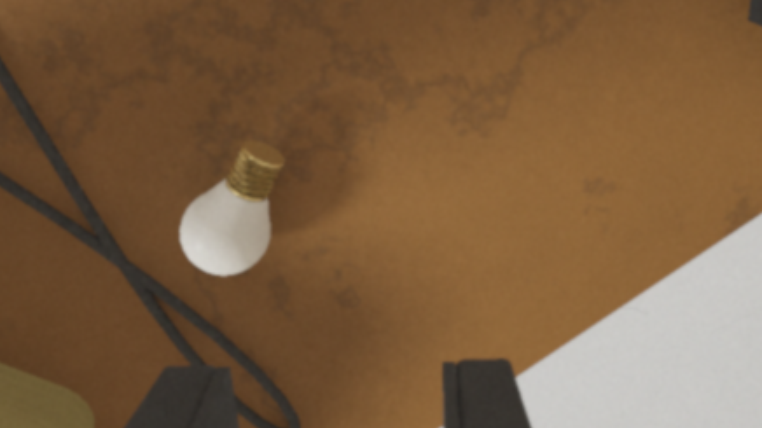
Along where the gripper points, the separation between its tips and the bulb is 9.8 centimetres.
Horizontally, the spot at pixel 34,358 is offset from the gripper to the left.
The Euclidean distance from the gripper fingertips to the spot at pixel 69,137 is 16.0 centimetres.
Lining my fingers up with the bulb takes a sideways move of 4.4 centimetres left.
